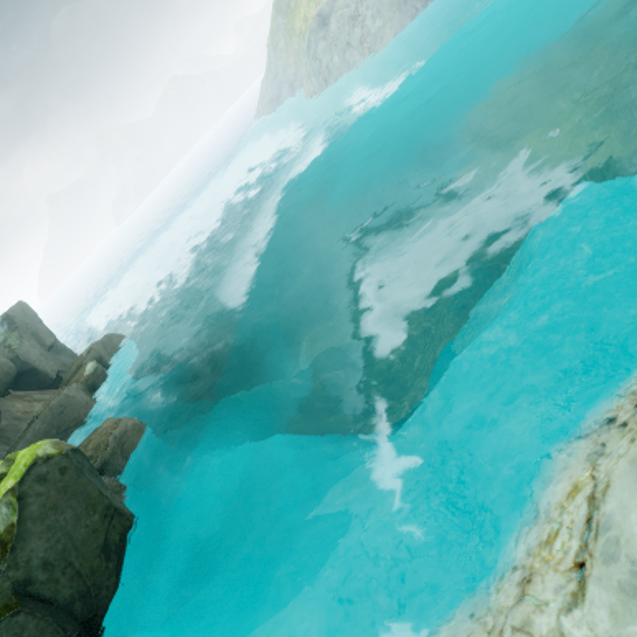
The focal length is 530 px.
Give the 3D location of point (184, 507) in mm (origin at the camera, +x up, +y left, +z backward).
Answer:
(-4625, 3301, -12381)

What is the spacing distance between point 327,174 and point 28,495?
33.3 meters

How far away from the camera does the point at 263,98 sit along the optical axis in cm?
6962

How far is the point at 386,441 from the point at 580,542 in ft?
17.6

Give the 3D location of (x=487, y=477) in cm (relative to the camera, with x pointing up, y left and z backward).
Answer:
(-190, -197, -636)

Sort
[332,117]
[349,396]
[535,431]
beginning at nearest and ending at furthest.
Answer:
[535,431]
[349,396]
[332,117]

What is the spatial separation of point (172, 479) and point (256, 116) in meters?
64.5

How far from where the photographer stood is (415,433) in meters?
8.78

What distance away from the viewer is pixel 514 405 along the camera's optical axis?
6.93 m

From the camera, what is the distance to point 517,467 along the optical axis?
602cm

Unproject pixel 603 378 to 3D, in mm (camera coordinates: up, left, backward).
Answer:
(-694, -3144, -6198)

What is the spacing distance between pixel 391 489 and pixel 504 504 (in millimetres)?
2242

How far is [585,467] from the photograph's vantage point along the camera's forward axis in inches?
199

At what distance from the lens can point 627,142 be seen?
21487 millimetres

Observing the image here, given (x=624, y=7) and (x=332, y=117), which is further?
(x=332, y=117)

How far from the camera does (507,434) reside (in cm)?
664

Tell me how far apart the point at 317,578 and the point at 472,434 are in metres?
2.78

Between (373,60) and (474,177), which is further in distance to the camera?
(373,60)

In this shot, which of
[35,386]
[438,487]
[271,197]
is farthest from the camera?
[271,197]

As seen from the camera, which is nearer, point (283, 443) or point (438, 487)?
point (438, 487)

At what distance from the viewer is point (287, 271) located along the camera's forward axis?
3928 centimetres

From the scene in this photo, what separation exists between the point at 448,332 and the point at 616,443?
11.7 m

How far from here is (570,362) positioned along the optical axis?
6.81m
